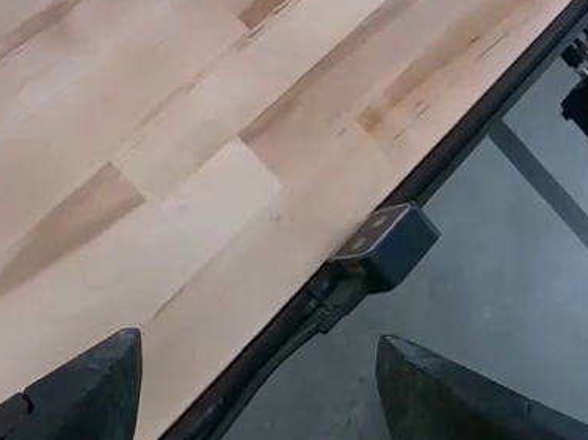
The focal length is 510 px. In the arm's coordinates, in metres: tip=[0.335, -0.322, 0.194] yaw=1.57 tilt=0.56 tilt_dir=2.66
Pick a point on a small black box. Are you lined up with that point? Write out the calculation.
Small black box: at (383, 245)
Going straight down, the gripper lands at: (148, 349)
Error right in the image ≈ 0.115 m
Error up in the image ≈ 0.054 m
Image right, in the arm's axes = (cos(yaw), sin(yaw)) = (cos(1.57), sin(1.57)) = (0.001, 1.000)
Image up, in the arm's axes = (-sin(yaw), cos(yaw)) = (-1.000, 0.001)
Move = error right · image right + error up · image up = 0.115 · (0.001, 1.000) + 0.054 · (-1.000, 0.001) = (-0.054, 0.115) m
Goal = tip + move = (0.335, -0.322) + (-0.054, 0.115) = (0.281, -0.207) m
Distance to move = √((-0.054)² + 0.115²) = 0.127 m
Lined up (within 0.02 m)? 0.127 ≥ 0.02, so no
